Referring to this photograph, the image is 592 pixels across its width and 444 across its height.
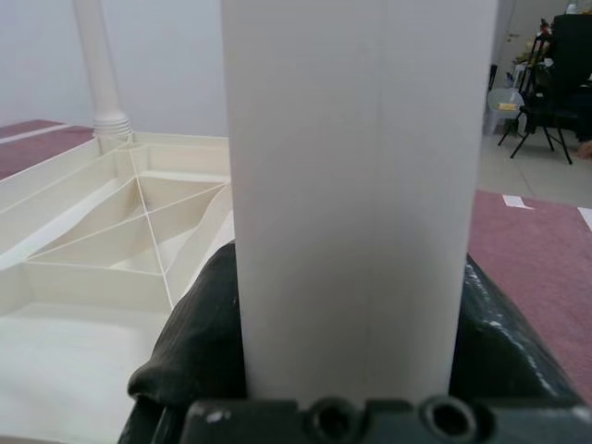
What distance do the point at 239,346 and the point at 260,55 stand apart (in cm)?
4.6

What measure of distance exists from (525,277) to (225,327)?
0.350 m

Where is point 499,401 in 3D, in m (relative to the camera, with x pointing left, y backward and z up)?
(-0.032, -0.060, -0.029)

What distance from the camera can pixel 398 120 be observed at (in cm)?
6.0

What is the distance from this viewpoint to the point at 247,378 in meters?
0.060

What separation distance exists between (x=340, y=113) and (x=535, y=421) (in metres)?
0.054

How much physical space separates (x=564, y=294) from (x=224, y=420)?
0.349 m

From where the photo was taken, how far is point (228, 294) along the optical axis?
0.202ft

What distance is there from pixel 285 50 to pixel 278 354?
0.157 feet

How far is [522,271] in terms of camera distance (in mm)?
341

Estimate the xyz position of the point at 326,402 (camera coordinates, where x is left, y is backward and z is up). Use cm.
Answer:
(-0.5, -5.9, -2.9)

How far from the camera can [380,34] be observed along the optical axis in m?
0.060

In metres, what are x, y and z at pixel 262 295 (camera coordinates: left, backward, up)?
(0.005, -0.056, -0.011)

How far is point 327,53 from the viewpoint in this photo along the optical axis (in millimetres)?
60

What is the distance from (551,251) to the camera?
37.4 cm

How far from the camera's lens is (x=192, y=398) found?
6.0cm

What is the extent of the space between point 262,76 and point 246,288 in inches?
1.30

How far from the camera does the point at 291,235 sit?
55 millimetres
